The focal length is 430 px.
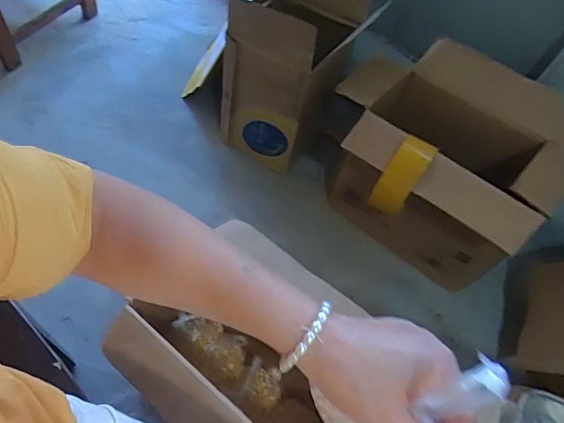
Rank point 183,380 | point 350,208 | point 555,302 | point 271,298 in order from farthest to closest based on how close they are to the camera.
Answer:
point 350,208 → point 555,302 → point 183,380 → point 271,298

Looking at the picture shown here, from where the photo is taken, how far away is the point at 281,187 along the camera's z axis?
3.931 feet

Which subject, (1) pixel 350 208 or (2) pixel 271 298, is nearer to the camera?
(2) pixel 271 298

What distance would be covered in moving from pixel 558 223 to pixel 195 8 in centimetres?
126.0

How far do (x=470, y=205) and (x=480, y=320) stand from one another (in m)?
0.33

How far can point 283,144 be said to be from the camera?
114.9 centimetres

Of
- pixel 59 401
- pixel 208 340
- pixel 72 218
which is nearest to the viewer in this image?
pixel 72 218

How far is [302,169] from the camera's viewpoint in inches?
47.05

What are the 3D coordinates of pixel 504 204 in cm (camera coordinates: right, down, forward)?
(38.1, -0.3, 85.4)

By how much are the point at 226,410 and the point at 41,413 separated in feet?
0.95

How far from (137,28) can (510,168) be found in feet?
3.91

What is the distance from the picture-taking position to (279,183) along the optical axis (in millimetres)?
1196

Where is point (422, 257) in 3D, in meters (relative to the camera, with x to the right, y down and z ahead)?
(0.316, 0.115, 1.075)

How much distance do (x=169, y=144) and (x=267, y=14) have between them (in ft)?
1.57

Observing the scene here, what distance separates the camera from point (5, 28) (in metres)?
1.30

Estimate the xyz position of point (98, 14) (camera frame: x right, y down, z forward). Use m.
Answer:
(-0.678, -0.717, 1.559)

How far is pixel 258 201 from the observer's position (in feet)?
4.07

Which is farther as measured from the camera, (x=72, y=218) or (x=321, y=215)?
(x=321, y=215)

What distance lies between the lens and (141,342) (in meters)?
0.58

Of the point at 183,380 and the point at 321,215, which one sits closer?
the point at 183,380

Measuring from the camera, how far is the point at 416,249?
1.08m

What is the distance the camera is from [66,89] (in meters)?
1.35

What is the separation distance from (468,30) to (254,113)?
643 millimetres
